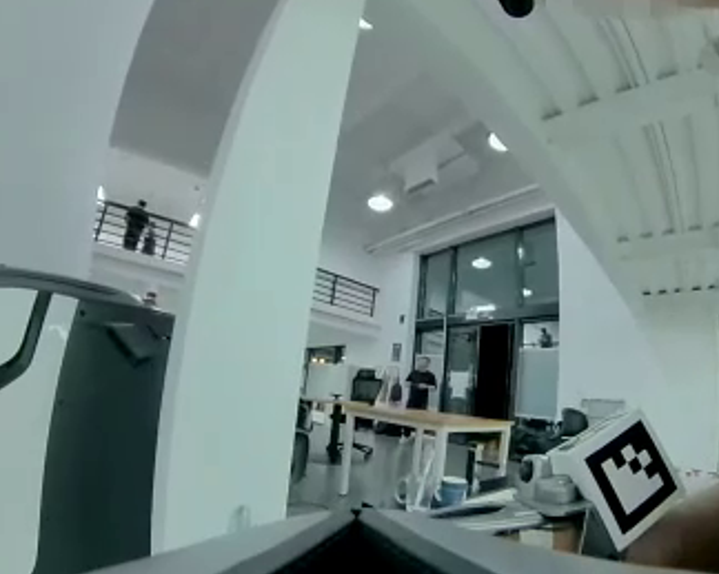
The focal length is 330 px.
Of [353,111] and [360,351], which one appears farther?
[360,351]

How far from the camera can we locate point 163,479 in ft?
1.351

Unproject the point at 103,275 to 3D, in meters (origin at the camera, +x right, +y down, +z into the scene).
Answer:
(-4.146, -0.322, 4.674)

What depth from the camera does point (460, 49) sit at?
1.313m

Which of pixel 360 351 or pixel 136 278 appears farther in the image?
pixel 360 351

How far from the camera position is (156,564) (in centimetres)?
5.4

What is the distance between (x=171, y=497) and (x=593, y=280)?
5.808m

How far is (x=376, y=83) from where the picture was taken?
13.705 feet

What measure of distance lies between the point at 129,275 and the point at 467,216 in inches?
248.55

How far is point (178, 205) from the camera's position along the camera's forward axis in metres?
5.792

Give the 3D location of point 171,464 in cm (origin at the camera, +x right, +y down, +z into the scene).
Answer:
(-27.5, 25.0, 39.8)

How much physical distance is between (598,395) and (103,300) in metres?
5.512

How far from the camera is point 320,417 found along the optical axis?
479.0cm

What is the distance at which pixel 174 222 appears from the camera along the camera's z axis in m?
5.680

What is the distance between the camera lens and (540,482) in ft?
0.646

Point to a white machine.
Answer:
(25, 437)

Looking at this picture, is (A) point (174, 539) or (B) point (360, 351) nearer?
(A) point (174, 539)

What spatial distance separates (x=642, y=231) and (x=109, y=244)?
710.2 cm
